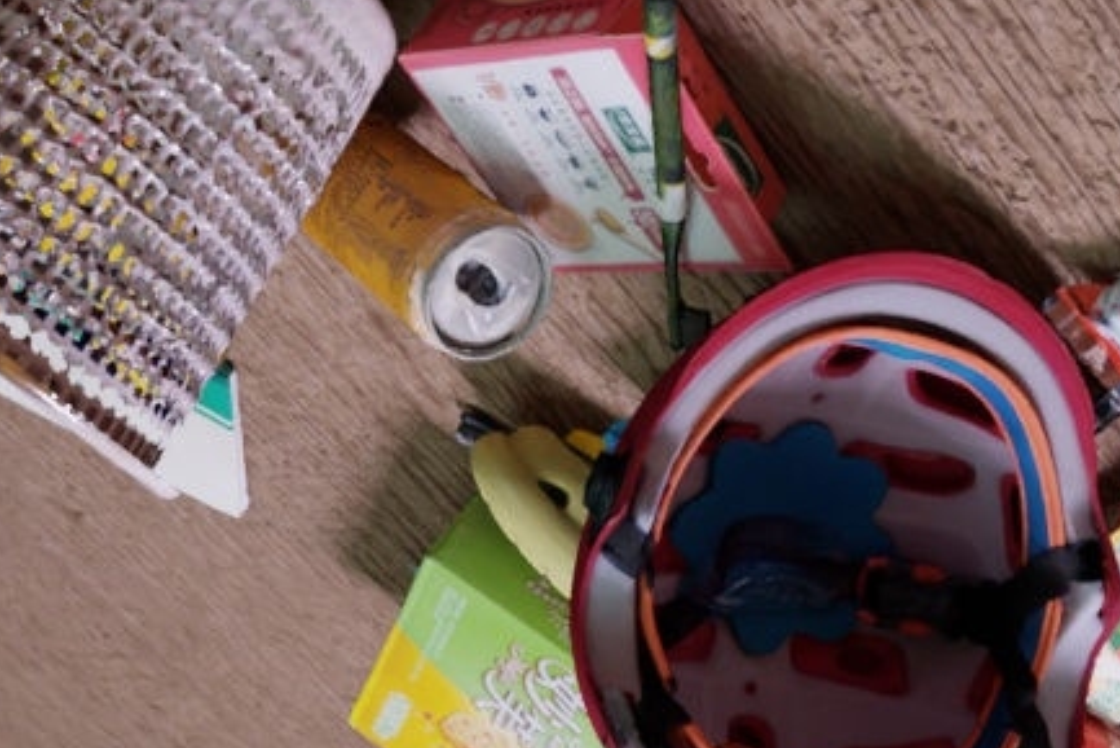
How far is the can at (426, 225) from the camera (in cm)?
92.9
